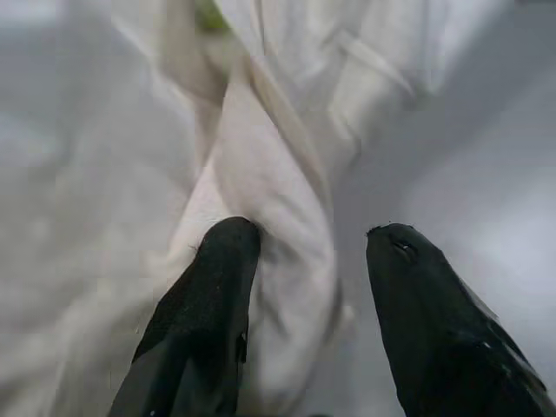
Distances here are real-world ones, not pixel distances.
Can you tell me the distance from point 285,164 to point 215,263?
32 millimetres

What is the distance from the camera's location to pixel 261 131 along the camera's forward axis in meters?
0.095

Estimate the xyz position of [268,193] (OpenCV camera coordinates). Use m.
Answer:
(-0.003, -0.005, 0.091)

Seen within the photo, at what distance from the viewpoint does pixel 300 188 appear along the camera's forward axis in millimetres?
93

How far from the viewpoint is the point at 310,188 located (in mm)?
98

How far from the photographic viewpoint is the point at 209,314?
6.6cm

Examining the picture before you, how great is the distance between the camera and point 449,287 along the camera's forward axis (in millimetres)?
71

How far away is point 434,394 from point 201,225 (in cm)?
8.0

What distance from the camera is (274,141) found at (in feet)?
0.304

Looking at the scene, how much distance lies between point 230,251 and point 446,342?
0.159ft

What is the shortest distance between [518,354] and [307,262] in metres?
0.050

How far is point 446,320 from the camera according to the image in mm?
63

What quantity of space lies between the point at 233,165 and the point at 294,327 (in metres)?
0.048

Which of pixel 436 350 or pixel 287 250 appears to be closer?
pixel 436 350

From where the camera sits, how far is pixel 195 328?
63 mm

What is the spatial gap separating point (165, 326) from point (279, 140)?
0.054 meters

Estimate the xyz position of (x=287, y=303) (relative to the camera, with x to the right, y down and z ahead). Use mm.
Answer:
(2, 25, 97)

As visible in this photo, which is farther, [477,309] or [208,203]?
[208,203]

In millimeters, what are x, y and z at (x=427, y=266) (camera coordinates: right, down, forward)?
(32, 12, 76)

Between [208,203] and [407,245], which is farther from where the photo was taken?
[208,203]

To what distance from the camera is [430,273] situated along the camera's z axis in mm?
75
